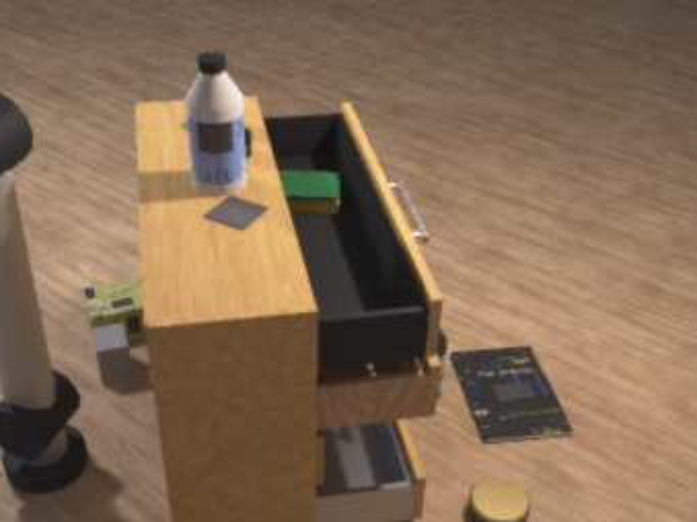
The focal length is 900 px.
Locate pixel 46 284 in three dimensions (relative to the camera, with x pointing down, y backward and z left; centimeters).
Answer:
(4.4, -165.5, 56.2)

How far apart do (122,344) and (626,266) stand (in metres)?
0.974

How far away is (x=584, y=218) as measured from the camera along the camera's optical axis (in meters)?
1.906

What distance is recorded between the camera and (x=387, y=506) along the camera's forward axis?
1081 millimetres

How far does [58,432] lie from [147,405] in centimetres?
19.6

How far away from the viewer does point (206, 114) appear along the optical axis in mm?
986

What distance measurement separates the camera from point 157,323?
84.4cm

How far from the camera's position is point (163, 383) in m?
0.881

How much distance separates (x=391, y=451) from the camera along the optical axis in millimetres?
1148

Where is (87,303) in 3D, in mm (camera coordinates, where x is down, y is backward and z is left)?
(71, -1510, 443)

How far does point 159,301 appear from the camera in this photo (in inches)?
34.42

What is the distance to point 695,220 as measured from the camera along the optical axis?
191.3 centimetres

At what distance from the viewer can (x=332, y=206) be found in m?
1.174

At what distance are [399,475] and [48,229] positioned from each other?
1026 mm

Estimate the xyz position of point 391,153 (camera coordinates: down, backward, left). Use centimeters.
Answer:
(-25.1, -212.5, -10.0)

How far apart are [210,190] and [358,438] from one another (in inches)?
16.04
